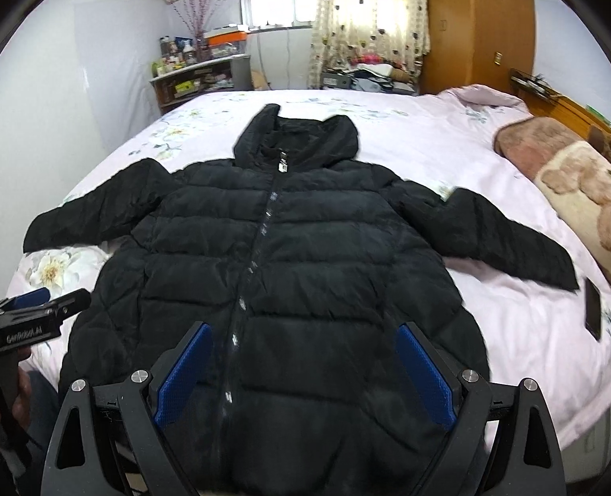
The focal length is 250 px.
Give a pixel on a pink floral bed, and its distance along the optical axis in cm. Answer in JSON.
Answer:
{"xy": [423, 143], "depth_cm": 60.4}

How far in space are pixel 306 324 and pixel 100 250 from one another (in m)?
0.41

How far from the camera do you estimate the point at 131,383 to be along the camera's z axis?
0.194 feet

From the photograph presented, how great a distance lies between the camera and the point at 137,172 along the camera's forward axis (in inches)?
14.49

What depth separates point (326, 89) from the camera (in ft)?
5.00

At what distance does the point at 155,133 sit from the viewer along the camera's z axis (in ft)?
2.16

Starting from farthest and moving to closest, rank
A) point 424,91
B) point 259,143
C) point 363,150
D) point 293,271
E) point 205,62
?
1. point 424,91
2. point 205,62
3. point 363,150
4. point 259,143
5. point 293,271

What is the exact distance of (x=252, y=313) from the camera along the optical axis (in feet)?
0.76

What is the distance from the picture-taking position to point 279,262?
280 millimetres

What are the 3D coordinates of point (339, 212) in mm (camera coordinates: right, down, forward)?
(48, -50, 342)

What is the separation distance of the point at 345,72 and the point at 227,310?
1908mm

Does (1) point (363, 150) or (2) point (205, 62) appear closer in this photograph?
(1) point (363, 150)

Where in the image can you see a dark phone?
(593, 308)

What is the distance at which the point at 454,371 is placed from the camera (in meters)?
0.07

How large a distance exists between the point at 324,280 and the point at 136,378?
210 mm

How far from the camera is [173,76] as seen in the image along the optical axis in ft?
4.48

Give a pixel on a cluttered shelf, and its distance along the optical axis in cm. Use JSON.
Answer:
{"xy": [196, 80], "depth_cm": 141.9}

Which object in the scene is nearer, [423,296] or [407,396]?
[407,396]

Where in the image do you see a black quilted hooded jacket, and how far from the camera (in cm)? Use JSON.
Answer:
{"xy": [304, 250], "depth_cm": 29.0}

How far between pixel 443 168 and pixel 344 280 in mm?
455

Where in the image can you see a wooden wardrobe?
[479,40]

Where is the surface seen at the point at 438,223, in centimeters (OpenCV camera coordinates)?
(19.1, -3.7, 31.4)
